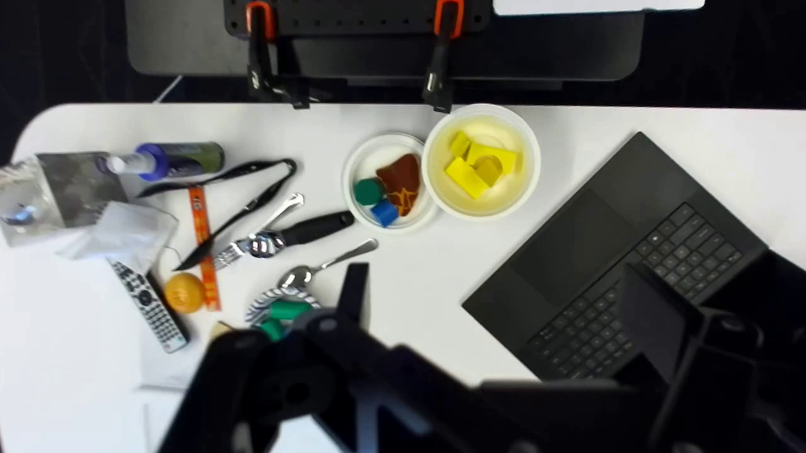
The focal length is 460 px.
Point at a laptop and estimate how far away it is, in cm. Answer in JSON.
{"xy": [561, 246], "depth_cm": 65.3}
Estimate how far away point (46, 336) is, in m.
0.867
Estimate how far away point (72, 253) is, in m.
0.721
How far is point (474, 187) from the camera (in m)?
0.647
